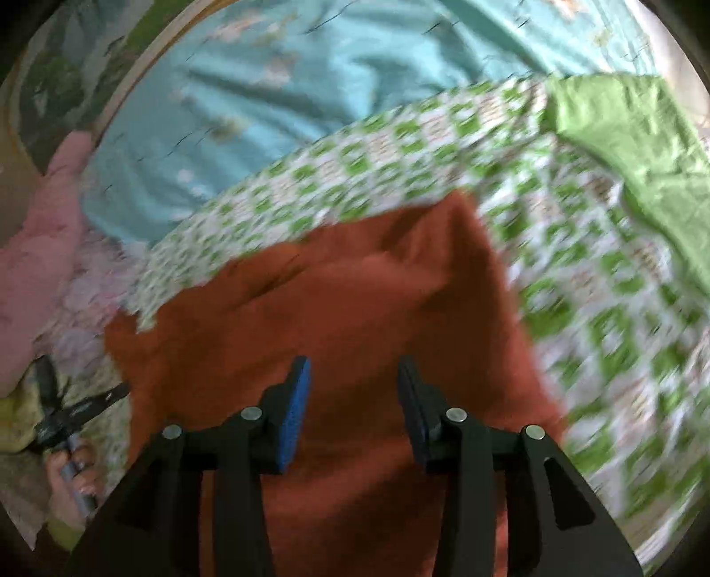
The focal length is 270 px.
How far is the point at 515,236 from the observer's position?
0.648 ft

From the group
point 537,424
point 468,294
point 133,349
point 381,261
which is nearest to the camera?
point 537,424

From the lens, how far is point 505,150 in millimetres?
255

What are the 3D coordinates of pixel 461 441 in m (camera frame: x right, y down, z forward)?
(0.030, 0.042, 0.064)

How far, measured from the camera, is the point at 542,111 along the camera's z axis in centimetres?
23.4

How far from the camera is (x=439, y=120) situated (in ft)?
0.94

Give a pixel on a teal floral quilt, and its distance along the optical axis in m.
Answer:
(275, 89), 0.301 m

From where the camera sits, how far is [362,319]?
0.21 m

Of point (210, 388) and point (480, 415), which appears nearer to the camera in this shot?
point (480, 415)

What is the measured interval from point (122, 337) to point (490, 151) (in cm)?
68.8

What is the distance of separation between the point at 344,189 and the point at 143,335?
1.429ft

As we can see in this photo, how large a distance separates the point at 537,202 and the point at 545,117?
171mm

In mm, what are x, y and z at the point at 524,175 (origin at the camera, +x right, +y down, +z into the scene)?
(176, -121, 223)

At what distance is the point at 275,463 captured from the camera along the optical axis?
2.46 inches

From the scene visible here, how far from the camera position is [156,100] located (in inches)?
11.59

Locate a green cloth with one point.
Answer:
[635,151]

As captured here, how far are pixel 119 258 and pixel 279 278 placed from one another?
61.2cm

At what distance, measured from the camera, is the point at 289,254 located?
29.8 centimetres

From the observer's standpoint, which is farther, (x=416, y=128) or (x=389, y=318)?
(x=416, y=128)

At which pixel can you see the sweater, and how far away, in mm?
[355, 311], 222 mm
